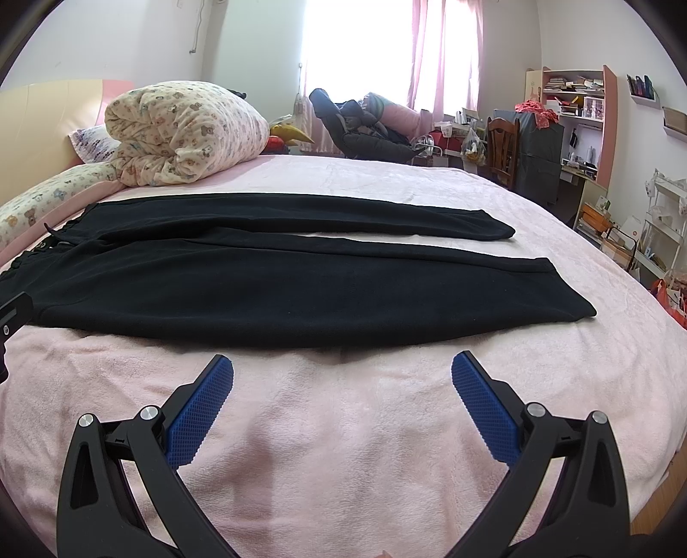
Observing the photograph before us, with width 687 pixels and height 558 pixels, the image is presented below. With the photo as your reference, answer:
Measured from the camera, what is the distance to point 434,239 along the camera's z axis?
0.390 meters

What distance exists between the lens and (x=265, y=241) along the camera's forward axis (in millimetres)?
314

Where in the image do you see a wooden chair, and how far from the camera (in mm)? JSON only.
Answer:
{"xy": [503, 146], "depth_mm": 1480}

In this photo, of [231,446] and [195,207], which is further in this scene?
[195,207]

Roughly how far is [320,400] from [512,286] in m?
0.254

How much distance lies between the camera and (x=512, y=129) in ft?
4.334

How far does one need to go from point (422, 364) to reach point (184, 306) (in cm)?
18.9

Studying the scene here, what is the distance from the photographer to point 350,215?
441 millimetres

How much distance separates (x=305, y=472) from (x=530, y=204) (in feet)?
3.286

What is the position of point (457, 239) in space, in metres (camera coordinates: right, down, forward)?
(0.186, -0.065, 0.399)

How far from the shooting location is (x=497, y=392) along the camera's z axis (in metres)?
0.076

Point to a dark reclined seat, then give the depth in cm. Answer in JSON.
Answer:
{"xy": [357, 129], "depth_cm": 148.3}

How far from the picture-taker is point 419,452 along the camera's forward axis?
0.112 meters

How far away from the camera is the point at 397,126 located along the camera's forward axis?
5.059 ft

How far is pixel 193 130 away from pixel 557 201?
2375 millimetres

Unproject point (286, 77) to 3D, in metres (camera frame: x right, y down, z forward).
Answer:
(-0.512, -1.832, 1.851)

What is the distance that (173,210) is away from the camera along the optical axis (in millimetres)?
401

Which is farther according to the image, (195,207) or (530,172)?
(530,172)

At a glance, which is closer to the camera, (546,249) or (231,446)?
(231,446)
